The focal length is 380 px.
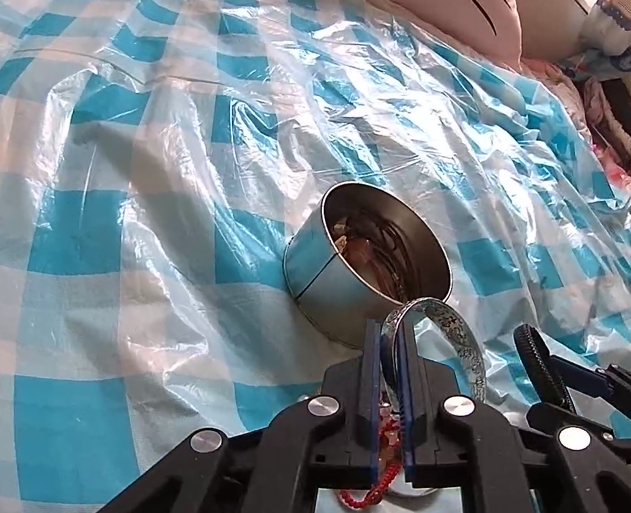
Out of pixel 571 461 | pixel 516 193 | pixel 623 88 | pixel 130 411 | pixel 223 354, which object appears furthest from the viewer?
pixel 623 88

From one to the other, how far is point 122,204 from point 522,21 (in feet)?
4.664

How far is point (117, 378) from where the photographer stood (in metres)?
0.144

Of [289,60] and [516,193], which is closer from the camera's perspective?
[289,60]

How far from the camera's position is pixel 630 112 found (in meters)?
0.984

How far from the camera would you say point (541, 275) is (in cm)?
34.6

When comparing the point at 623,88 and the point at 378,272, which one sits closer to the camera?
the point at 378,272

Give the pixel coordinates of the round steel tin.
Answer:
(370, 277)

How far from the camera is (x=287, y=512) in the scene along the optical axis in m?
0.052

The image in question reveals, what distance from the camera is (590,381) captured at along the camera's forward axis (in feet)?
0.675

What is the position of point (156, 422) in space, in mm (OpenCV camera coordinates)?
(-68, 68, 137)

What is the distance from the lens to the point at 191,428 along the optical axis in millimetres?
138

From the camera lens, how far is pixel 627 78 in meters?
1.170

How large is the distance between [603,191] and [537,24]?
2.961ft

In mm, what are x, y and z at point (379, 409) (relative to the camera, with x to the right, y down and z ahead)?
(13, 35, 81)

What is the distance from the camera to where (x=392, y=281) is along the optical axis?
0.846ft

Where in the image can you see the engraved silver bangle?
(459, 338)

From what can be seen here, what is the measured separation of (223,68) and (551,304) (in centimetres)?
40.8

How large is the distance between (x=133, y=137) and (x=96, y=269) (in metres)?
0.092
